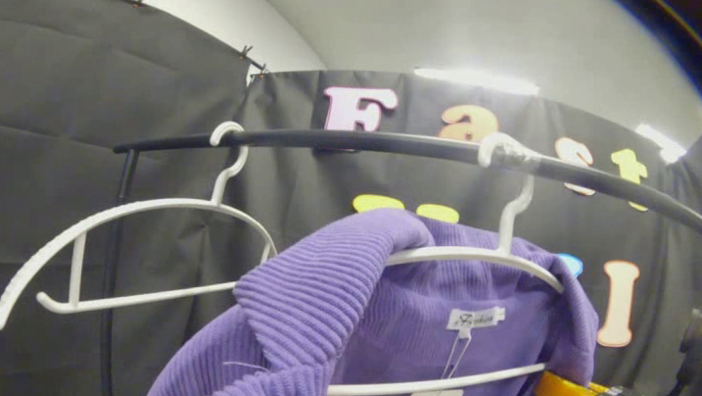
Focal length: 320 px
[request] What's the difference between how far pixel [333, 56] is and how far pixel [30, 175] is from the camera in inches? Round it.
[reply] Pixel [333, 56] sits 117 inches further back.
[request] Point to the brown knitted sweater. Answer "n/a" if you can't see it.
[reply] n/a
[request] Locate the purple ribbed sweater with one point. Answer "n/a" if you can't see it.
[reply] [323, 310]
